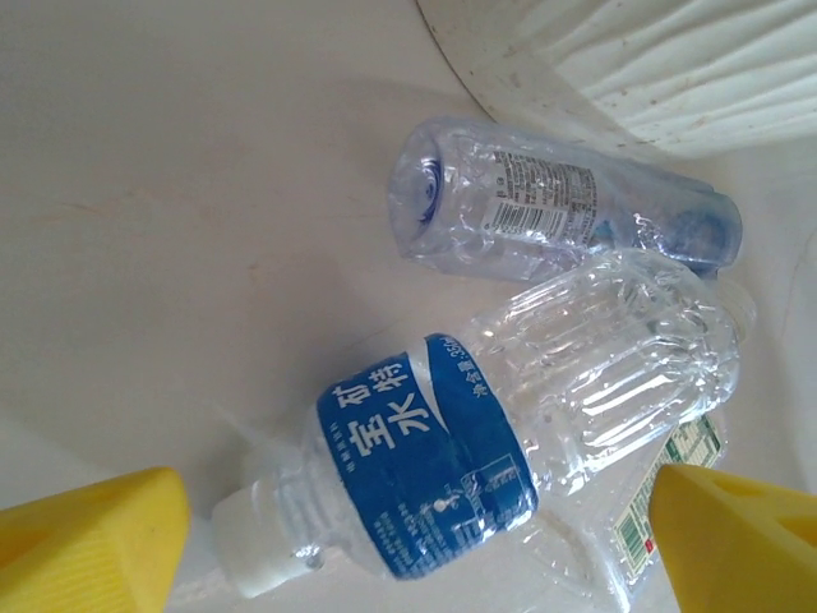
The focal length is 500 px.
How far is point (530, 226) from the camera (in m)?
0.16
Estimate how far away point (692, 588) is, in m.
0.08
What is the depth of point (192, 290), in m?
0.16
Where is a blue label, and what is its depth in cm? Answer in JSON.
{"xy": [429, 459], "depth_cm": 12.8}
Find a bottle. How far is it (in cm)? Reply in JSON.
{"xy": [494, 201], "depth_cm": 15.4}
